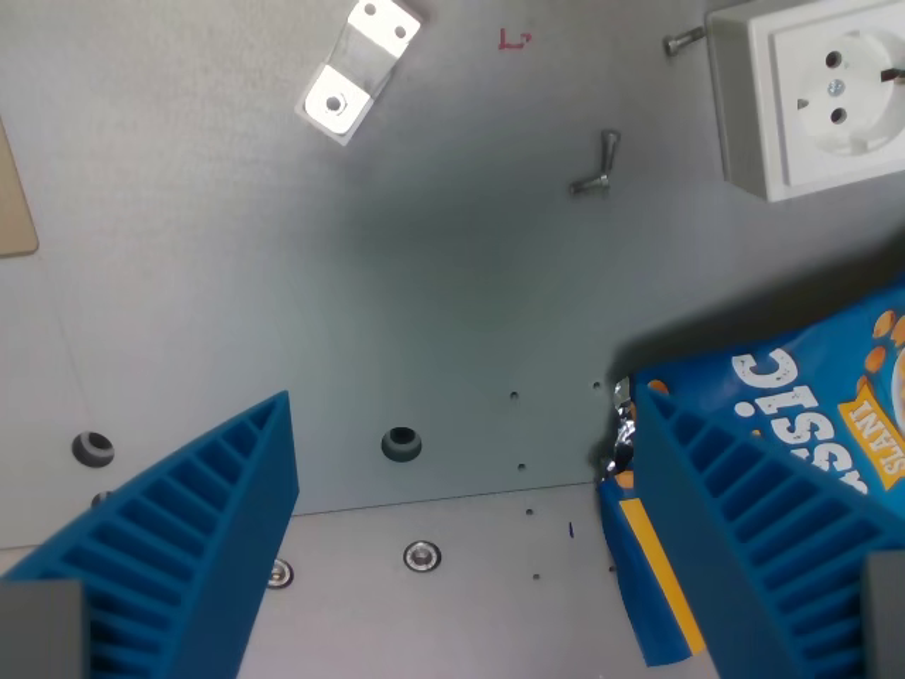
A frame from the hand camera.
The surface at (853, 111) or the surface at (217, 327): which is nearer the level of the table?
surface at (217, 327)
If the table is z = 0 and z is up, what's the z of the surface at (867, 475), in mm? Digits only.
39
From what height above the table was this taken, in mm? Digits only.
336
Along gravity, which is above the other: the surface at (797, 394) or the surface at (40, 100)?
surface at (797, 394)
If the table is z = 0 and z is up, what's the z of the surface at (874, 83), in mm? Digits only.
34
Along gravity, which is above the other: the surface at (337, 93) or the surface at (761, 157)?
surface at (761, 157)
